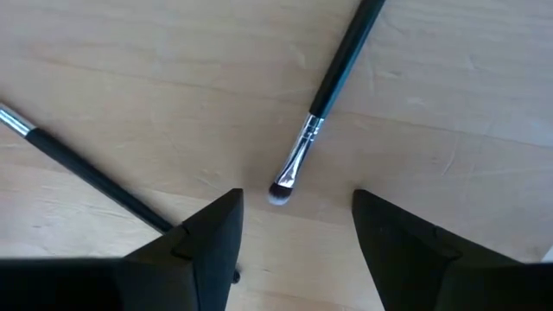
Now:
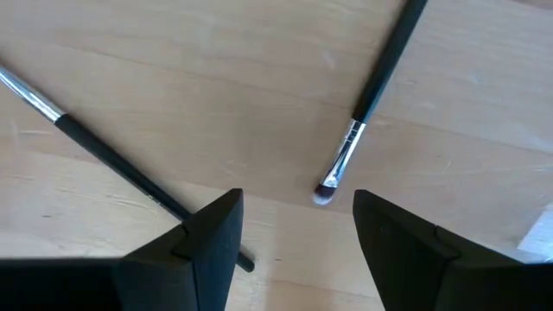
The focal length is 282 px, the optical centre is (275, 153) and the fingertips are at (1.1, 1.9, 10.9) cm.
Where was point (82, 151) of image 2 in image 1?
[55, 163]
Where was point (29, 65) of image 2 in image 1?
out of view
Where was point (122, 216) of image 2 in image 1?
[106, 226]
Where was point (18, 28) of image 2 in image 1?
out of view
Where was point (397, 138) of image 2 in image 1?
[382, 139]
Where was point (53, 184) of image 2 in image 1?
[37, 195]
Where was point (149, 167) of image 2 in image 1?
[123, 177]
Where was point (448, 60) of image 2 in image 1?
[435, 47]
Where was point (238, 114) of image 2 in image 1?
[207, 119]
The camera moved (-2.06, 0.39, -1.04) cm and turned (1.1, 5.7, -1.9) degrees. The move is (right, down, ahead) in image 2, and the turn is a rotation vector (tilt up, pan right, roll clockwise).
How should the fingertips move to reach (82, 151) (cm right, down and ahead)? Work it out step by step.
Match in image 1: (55, 163)
Lens distortion: small
With the camera's turn undone = (55, 163) rotated by (-1.1, -5.7, 1.9) degrees = (5, 161)
Disparity in x = 5 - 82 = -77 px
Pixels from centre = 5 - 275 = -270 px
Depth = (focal length * move right - pixels from centre * move ahead) / disparity = (282 * (-2.06) - (-270) * (-1.04)) / (-77) = (-580.92 - 280.8) / (-77) = -861.72 / (-77) = 11.2 cm
Right of the camera = (x - centre x) * depth / focal length = (82 - 275) * 11.2 / 282 = -7.7 cm
Down from the camera = (y - centre y) * depth / focal length = (151 - 153) * 11.2 / 282 = -0.1 cm
Offset = (right, down, depth) - fingertips = (-7.7, -0.1, 11.2) - (1.1, 1.9, 10.9) = (-8.8, -2.0, 0.3) cm
Would the fingertips close on that exact spot? no
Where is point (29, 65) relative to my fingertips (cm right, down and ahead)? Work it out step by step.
Match in image 1: out of view, so can't triangulate
Depth by eye ~ 10.3 cm
Right of the camera = (x - centre x) * depth / focal length = (29 - 275) * 10.3 / 282 = -9.0 cm
Down from the camera = (y - centre y) * depth / focal length = (65 - 153) * 10.3 / 282 = -3.2 cm
Offset = (right, down, depth) - fingertips = (-9.0, -3.2, 10.3) - (1.1, 1.9, 10.9) = (-10.1, -5.1, -0.6) cm
Would the fingertips close on that exact spot? no
